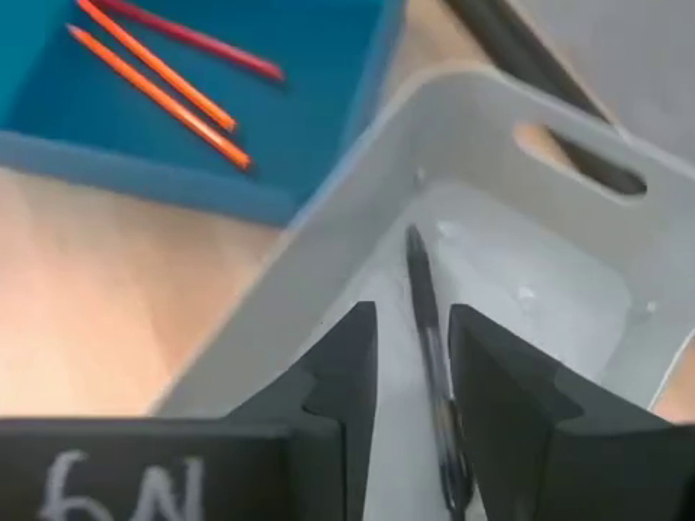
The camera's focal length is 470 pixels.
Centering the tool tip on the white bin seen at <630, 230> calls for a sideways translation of 10.6 centimetres to the right.
